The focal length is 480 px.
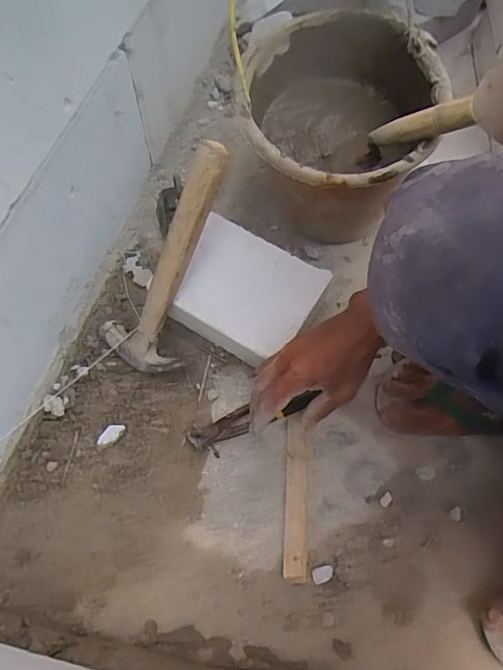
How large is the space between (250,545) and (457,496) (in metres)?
0.253

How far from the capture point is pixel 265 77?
63.1 cm

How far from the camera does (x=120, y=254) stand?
68.2 centimetres

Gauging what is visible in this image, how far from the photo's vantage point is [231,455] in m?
0.593

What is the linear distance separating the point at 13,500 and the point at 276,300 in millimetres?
385

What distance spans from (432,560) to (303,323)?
0.305 m

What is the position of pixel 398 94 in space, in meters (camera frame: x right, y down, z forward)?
(0.205, -0.334, 0.654)

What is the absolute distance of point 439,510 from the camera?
56.6 cm

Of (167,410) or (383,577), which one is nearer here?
(383,577)

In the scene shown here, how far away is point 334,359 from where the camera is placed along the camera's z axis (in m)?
0.486

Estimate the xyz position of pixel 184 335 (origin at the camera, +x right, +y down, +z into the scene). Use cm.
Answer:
(-9.2, 0.0, 66.7)

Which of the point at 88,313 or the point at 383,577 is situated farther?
the point at 88,313

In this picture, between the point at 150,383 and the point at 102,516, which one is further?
the point at 150,383

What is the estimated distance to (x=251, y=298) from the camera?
0.601 meters

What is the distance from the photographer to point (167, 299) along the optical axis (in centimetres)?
57.8

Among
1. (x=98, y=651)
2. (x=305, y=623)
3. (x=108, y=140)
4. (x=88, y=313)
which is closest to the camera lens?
(x=98, y=651)

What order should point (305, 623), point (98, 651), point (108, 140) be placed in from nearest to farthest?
1. point (98, 651)
2. point (305, 623)
3. point (108, 140)

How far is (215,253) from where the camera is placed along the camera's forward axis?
61.9 cm

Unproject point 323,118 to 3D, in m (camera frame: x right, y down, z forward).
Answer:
(0.101, -0.305, 0.667)

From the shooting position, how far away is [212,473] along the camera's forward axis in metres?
0.579

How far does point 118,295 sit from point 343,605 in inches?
18.68

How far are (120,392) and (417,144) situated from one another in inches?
18.17

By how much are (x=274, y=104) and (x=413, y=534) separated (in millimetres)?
575
